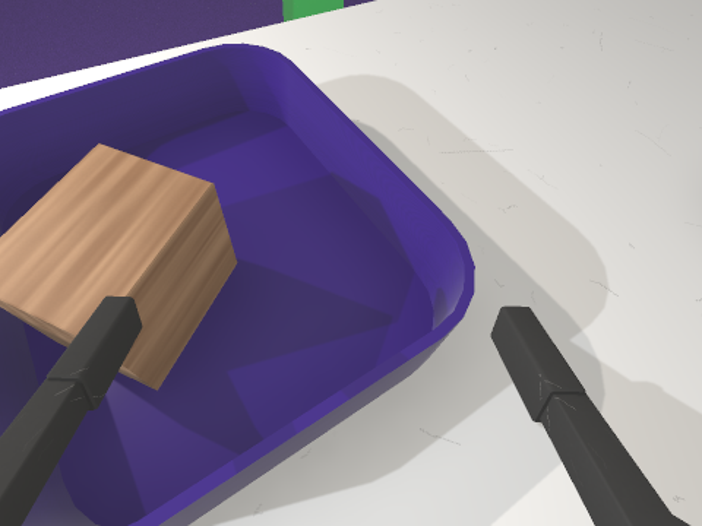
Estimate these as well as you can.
Which of the two, the tray located at (274,319) or the block located at (114,252), is further from the camera? Tell me briefly. That would be the tray.
How much more distant than the surface at (676,379) is the surface at (541,200)? Tell me briefly. The surface at (541,200) is 5.1 centimeters farther back.
How far apart, point to point, are the block located at (114,252) and the surface at (693,192)? Tell me briefly. Just about 32.2 centimeters.
distance camera the surface at (549,9)
Tell me briefly. Around 37.1 centimeters.
Where along the depth axis is the surface at (693,192), counting from the camera? Tell me briefly. It's roughly 26.1 centimeters from the lens.
